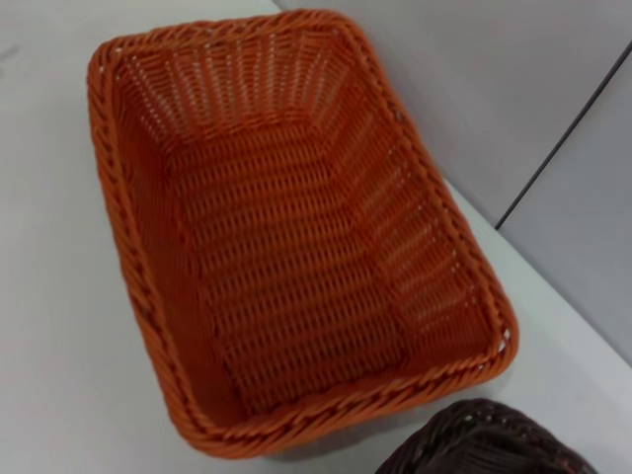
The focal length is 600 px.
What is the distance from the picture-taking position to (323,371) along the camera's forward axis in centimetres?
39.9

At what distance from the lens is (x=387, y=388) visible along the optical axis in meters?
0.322

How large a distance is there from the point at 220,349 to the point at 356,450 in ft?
0.361

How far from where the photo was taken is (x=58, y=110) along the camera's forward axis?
483 millimetres

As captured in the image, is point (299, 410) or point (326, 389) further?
point (326, 389)

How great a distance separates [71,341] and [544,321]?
0.335 meters

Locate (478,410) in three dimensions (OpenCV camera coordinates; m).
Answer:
(0.085, 0.094, 0.328)

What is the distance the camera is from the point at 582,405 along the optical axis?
42.2 cm

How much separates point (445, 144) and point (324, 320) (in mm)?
177

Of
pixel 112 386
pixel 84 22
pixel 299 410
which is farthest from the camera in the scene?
pixel 84 22

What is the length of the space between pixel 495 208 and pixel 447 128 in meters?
0.073

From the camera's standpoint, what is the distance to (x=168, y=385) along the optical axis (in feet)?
1.006

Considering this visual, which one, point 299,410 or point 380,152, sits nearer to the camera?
point 299,410

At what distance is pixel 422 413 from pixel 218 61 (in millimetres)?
290

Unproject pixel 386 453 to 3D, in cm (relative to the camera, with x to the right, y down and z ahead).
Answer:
(4.1, 13.9, 38.7)

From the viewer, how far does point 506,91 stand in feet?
1.323

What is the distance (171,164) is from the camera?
0.463 meters

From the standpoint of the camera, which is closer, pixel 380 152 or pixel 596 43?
pixel 596 43

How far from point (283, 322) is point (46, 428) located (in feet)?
0.519

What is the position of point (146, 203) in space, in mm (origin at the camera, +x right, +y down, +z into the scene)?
(-117, -23, 398)

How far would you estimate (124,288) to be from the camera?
1.367 feet

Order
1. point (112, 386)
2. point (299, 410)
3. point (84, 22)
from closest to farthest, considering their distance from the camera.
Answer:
point (299, 410) < point (112, 386) < point (84, 22)

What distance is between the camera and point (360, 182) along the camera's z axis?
46.1 cm
